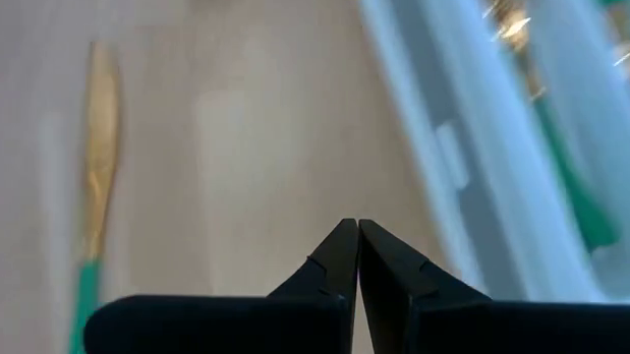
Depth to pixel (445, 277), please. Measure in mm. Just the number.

66

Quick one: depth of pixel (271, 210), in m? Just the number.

0.201

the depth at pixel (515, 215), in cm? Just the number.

19.5

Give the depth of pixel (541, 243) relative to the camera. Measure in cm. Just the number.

18.5

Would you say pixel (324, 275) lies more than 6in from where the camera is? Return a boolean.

False

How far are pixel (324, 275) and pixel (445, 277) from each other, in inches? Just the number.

1.0

